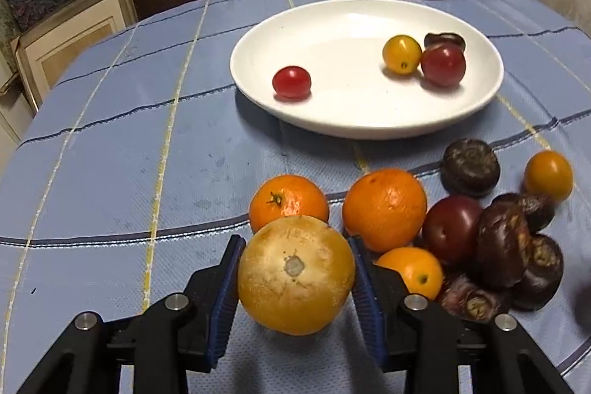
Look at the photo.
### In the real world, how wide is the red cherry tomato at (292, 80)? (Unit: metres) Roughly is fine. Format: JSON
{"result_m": 0.03}

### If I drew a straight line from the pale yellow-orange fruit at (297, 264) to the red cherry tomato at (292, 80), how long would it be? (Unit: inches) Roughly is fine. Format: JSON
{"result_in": 7}

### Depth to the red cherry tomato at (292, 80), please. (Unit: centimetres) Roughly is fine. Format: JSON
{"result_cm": 24}

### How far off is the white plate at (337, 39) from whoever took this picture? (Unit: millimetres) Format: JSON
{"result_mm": 329}

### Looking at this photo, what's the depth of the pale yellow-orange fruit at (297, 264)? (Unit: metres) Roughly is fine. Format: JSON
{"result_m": 0.09}

